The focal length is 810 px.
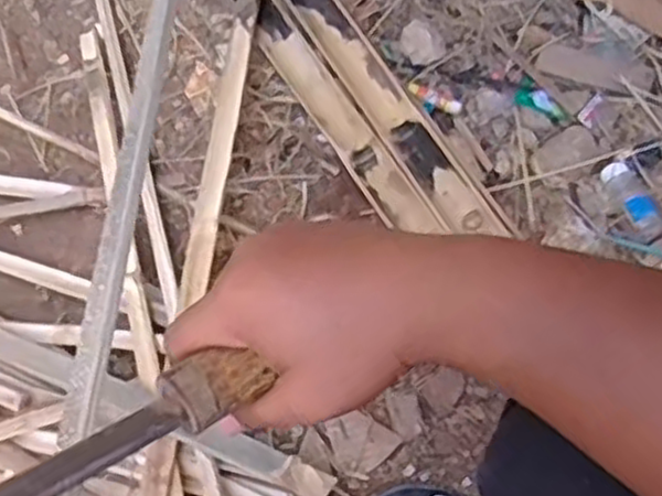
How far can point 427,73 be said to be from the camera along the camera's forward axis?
1.08m

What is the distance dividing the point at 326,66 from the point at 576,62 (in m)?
0.32

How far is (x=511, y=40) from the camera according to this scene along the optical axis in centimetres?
106.0

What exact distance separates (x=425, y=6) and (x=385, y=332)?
0.87 metres

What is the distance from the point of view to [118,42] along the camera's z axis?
3.807 feet

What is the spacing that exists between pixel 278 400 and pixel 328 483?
1.404 feet

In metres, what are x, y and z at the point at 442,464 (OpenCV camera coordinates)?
(0.115, 0.223, 0.822)

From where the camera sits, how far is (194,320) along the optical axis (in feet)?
1.17

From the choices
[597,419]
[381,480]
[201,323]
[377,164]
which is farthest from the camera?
[377,164]

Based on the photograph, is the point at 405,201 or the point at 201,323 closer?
the point at 201,323

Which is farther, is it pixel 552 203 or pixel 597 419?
pixel 552 203

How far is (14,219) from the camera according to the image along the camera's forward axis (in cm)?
101.3

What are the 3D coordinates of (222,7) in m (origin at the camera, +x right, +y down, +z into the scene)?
(-0.153, -0.339, 1.165)

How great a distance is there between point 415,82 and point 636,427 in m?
0.82

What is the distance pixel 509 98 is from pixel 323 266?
2.503ft

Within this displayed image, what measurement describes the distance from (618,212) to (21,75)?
0.83 metres

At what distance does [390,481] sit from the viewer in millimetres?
814

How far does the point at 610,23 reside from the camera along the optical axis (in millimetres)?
1050

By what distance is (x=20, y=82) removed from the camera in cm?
116.3

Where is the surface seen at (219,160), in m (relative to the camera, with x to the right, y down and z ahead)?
(-0.133, -0.103, 0.975)

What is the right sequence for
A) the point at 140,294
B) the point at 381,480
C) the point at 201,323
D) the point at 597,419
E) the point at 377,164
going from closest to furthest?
the point at 597,419
the point at 201,323
the point at 381,480
the point at 140,294
the point at 377,164

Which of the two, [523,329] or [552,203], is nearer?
[523,329]

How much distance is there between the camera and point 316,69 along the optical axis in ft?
3.49
